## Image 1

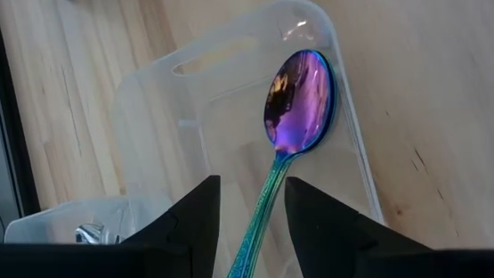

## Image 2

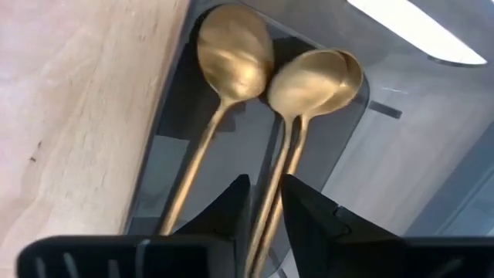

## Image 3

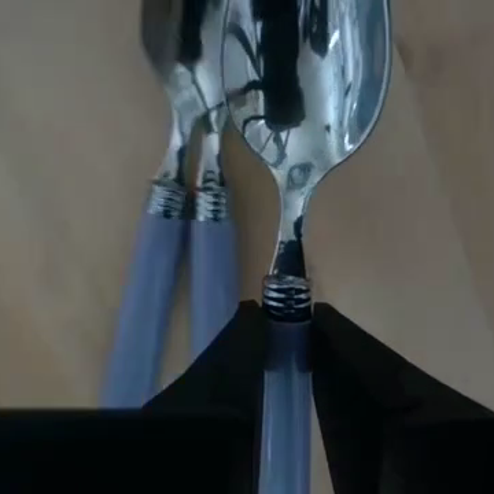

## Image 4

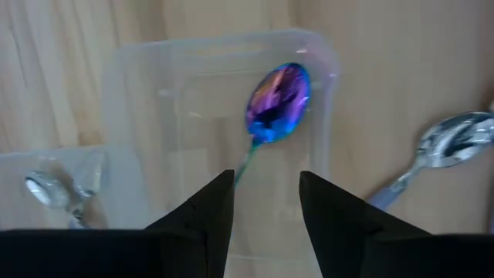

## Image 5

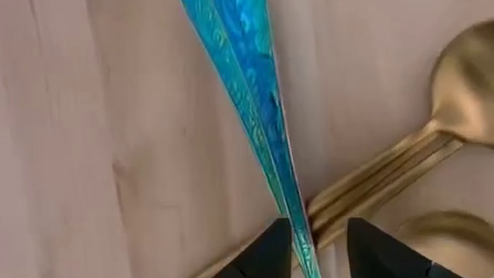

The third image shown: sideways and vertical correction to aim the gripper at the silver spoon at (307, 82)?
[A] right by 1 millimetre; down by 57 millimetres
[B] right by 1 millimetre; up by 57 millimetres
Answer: B
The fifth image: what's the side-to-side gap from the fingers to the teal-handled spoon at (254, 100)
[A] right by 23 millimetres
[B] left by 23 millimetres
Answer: B
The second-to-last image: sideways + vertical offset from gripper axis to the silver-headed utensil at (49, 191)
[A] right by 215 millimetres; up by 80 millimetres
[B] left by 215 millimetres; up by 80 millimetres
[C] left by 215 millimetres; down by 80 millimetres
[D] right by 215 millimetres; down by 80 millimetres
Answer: C
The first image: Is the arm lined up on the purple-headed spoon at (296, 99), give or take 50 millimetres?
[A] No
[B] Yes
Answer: B
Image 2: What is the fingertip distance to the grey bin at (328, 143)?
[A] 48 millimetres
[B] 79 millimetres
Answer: B
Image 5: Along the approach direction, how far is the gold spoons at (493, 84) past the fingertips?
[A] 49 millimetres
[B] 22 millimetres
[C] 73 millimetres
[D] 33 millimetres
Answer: B
